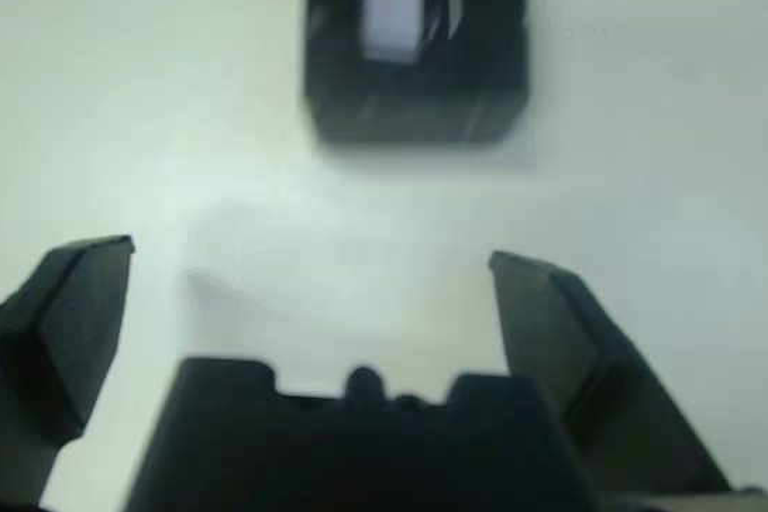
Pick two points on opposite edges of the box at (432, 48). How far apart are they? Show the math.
Real size: about 6.1 cm
Edges: (306, 48), (527, 48)
Size in the image = 527 - 306 = 221 px
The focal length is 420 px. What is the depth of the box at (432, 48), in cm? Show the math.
Distance from the camera = focal length * real size / size in the image = 420 * 6.1 / 221 = 11.6 cm
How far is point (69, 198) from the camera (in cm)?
14.9
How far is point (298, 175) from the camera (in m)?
0.14
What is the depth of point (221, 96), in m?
0.15
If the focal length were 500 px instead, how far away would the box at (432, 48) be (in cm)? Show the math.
Distance from the camera = focal length * real size / size in the image = 500 * 6.1 / 221 = 13.8 cm
